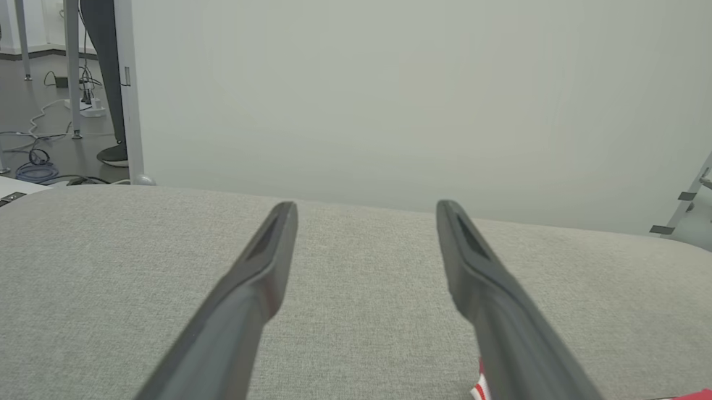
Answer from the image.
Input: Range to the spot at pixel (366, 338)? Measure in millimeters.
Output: 285 mm
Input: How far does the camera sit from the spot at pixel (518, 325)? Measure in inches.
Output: 3 in
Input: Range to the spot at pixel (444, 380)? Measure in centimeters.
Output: 26 cm
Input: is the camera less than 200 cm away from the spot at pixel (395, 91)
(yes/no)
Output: yes
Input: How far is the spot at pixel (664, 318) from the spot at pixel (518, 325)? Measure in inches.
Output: 17 in
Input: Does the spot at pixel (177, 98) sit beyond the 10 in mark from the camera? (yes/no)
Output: yes
